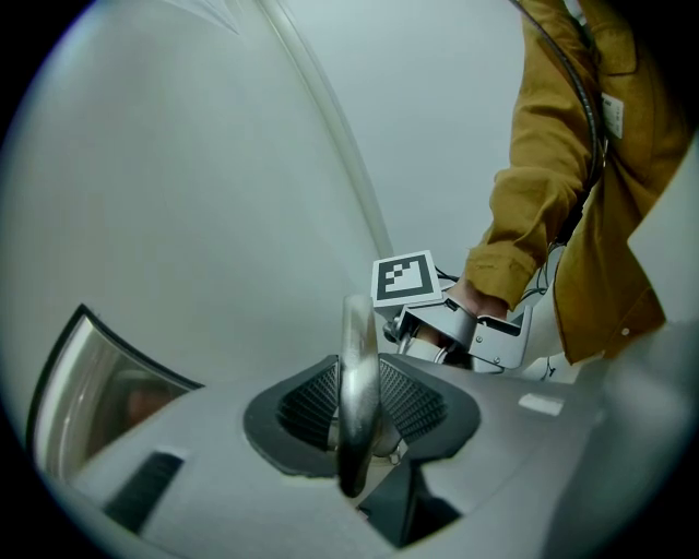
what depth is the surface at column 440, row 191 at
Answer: 68.7 centimetres
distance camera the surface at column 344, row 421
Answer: 8.5 centimetres
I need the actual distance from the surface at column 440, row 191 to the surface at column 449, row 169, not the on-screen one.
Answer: 11.3 centimetres
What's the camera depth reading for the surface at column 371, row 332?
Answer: 11.4 centimetres
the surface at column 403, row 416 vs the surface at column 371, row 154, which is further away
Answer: the surface at column 371, row 154
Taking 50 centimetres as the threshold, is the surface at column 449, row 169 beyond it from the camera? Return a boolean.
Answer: true
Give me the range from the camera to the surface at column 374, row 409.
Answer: 8.9 centimetres
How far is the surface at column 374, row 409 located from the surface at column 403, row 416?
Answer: 2.3 centimetres
